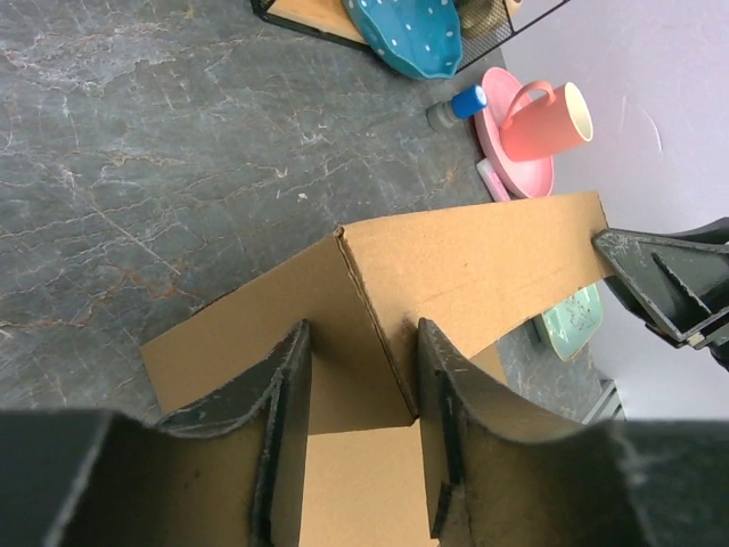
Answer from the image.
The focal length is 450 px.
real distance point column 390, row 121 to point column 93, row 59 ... 0.28 m
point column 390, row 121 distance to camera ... 0.47 m
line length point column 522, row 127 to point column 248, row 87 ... 0.40 m
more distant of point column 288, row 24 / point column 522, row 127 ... point column 522, row 127
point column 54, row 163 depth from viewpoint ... 0.24 m
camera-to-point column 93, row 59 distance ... 0.27 m
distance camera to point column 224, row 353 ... 0.19 m
